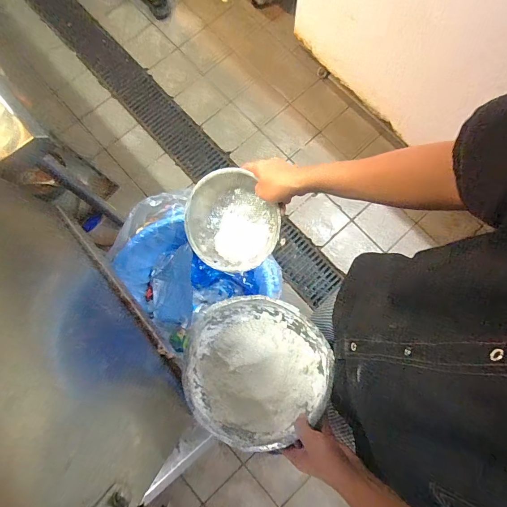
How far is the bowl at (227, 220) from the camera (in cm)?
65.1
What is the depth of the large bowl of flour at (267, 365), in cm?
61.0
